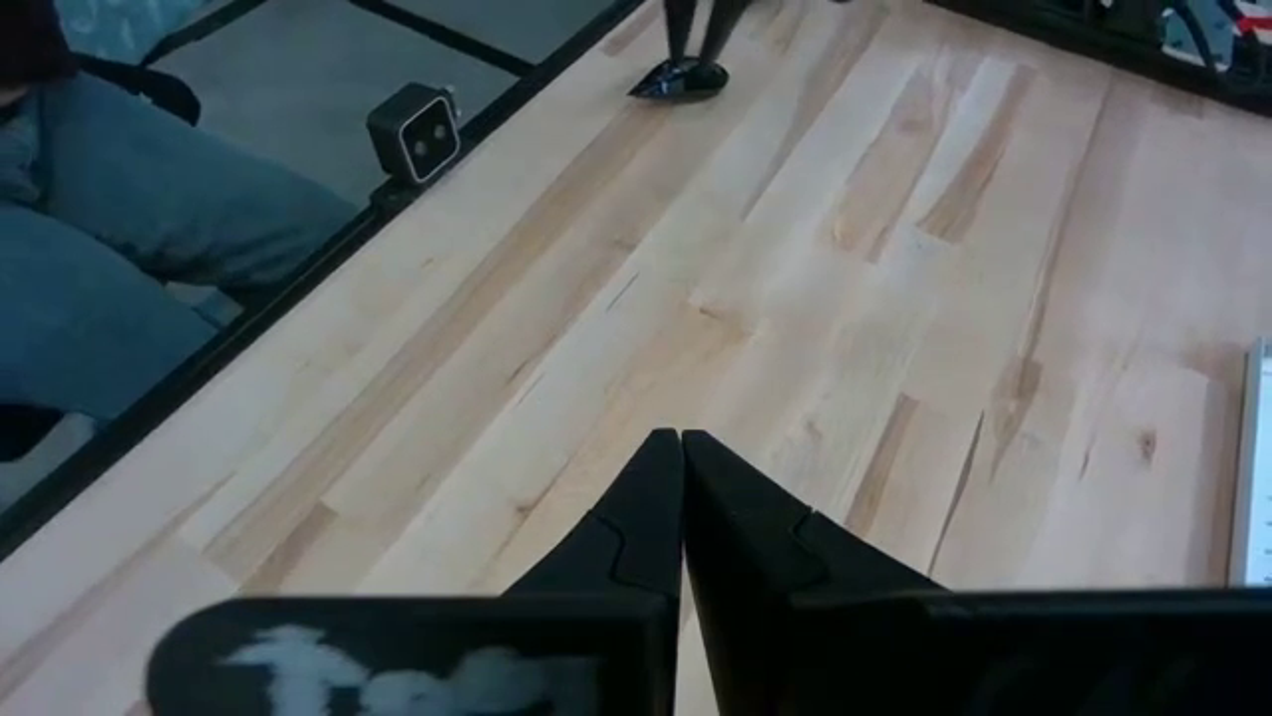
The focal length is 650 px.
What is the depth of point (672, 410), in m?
0.345
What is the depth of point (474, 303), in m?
0.375
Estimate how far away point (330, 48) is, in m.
1.985
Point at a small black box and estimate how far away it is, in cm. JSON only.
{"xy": [412, 122], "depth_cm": 38.4}
